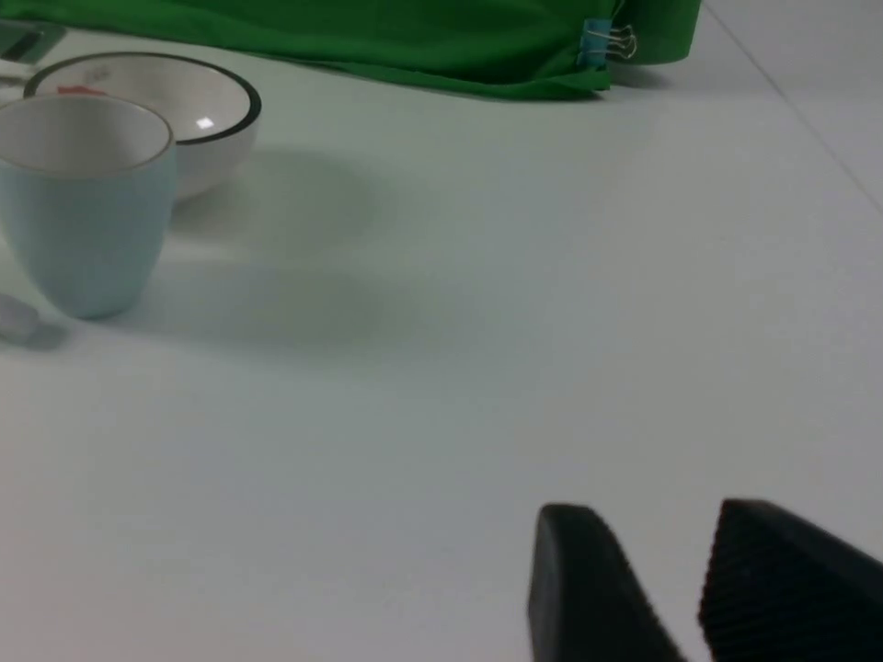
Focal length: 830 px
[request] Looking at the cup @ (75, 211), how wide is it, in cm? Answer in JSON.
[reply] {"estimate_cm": 6.8}
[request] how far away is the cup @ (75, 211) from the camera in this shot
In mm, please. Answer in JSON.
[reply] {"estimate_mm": 307}
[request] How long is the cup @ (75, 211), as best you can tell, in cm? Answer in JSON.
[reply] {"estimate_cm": 9.6}
